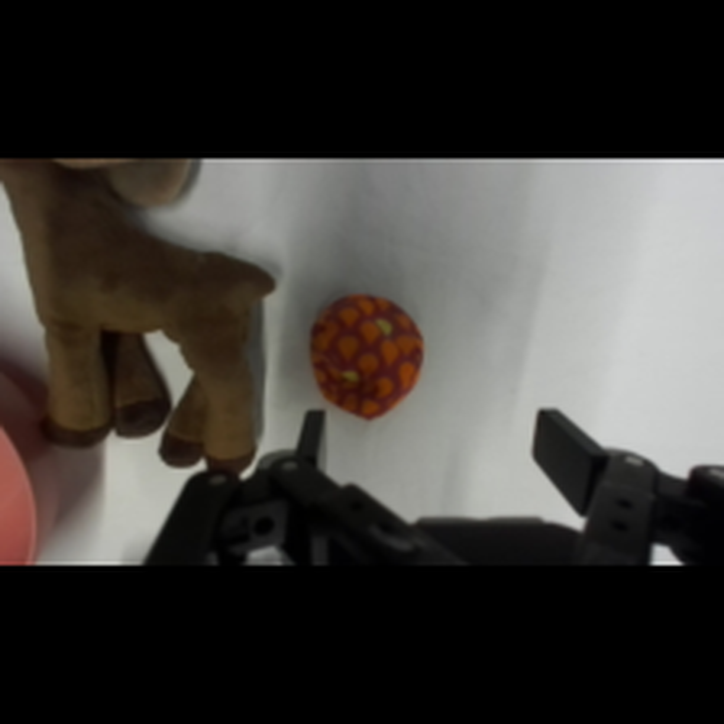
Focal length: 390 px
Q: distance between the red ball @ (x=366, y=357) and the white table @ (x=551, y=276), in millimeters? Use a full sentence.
As the crow flies, the red ball @ (x=366, y=357) to the white table @ (x=551, y=276) is 142 mm.
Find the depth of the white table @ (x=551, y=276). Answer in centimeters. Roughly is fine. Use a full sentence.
The distance between the lens and the white table @ (x=551, y=276) is 25 cm.
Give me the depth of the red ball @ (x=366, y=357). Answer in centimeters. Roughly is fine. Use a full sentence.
The z-distance from the camera to the red ball @ (x=366, y=357) is 20 cm.
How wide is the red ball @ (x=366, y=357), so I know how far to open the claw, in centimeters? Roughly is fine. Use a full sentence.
The width across the red ball @ (x=366, y=357) works out to 6 cm.
